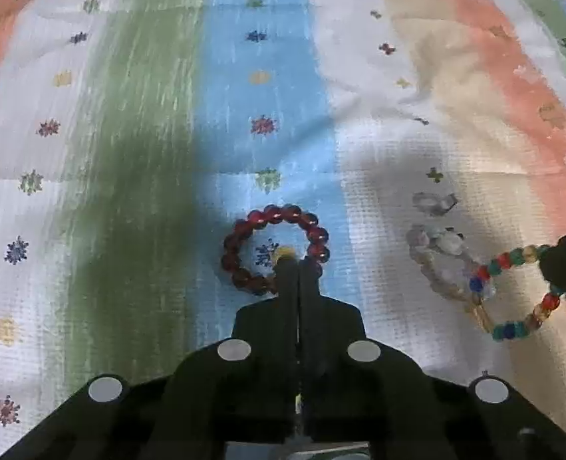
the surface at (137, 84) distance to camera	33 centimetres
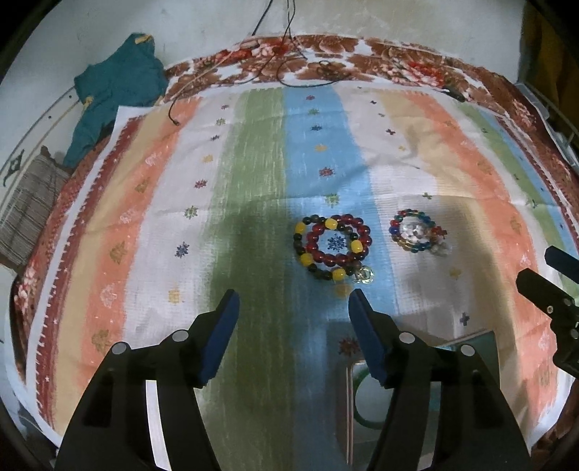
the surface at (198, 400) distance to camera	16 centimetres
